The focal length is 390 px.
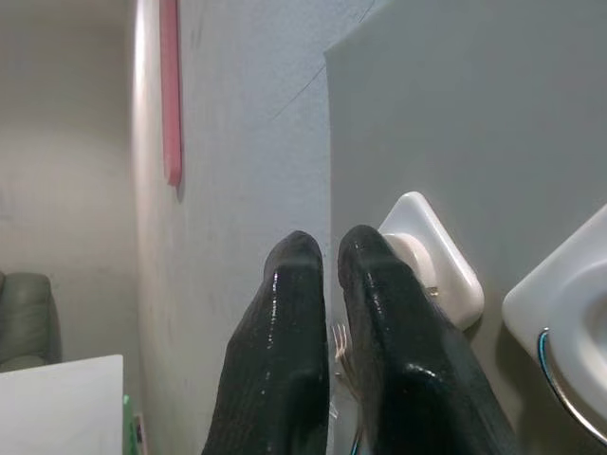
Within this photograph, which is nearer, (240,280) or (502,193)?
(502,193)

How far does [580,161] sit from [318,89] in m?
0.13

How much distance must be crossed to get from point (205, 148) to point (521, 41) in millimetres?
354

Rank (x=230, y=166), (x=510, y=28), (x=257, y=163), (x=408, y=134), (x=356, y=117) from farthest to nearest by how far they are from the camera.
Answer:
1. (x=230, y=166)
2. (x=257, y=163)
3. (x=356, y=117)
4. (x=408, y=134)
5. (x=510, y=28)

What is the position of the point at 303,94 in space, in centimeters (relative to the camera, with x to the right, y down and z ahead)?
(0.0, -6.7, 19.9)

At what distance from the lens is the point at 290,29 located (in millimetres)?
207

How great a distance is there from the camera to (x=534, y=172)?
8.7cm

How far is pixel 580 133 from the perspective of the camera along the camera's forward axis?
0.08m

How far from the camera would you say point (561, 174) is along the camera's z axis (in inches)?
3.21

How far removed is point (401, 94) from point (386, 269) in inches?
2.94

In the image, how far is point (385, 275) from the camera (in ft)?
0.25

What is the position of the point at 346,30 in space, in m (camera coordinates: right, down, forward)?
(0.018, -0.081, 0.160)

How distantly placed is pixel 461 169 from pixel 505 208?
1.8 centimetres

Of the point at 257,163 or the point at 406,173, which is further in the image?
the point at 257,163

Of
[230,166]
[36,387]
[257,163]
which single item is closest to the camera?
[257,163]

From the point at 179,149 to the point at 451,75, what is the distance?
47.2cm

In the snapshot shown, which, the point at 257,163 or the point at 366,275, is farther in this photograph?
the point at 257,163

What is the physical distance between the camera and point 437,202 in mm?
115

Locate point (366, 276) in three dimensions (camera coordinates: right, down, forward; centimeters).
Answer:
(1.2, 1.0, 7.5)

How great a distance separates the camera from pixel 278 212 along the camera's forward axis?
0.24m

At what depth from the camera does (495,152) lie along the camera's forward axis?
0.10m

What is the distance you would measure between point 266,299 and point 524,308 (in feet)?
0.19

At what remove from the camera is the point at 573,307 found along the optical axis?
0.07 m
